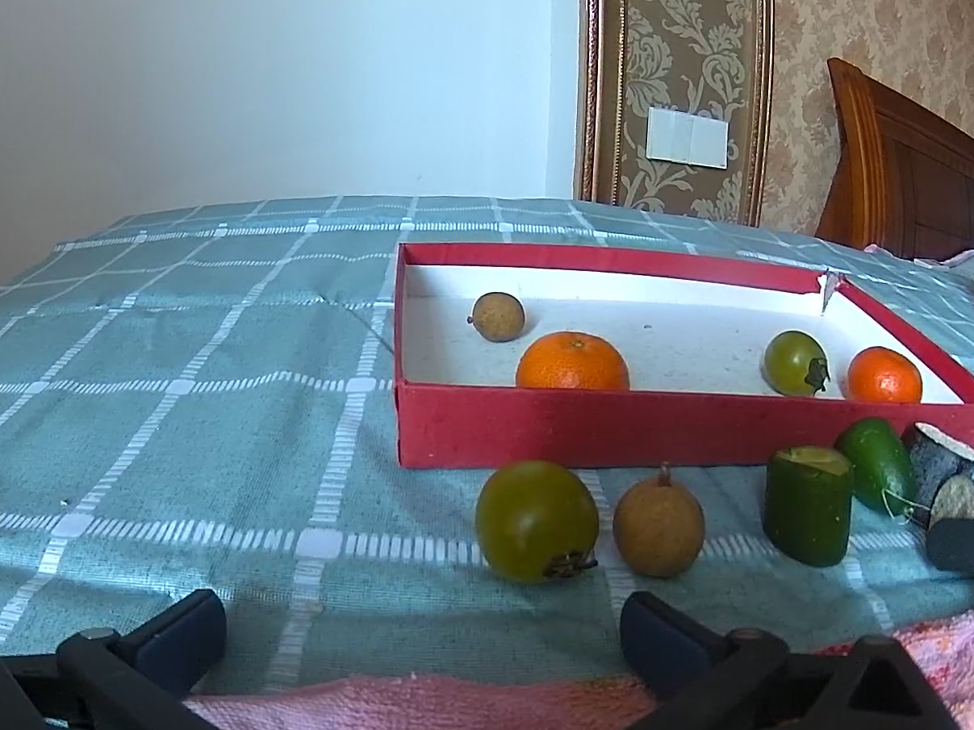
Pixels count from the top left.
Query: The red box near column 692, row 323 stays where it is. Does the green tomato near column 536, row 515 need to move up or down in the image to get there?
Result: up
Query: hey, quick one: if someone slid the green tomato near column 536, row 515 over to the green checked cloth near column 164, row 414, would it be getting closer to the camera or farther from it?
Result: farther
Query: Please say whether the green tomato near column 536, row 515 is narrow enough for gripper fingers that open to 20 mm. True or false?
Result: false
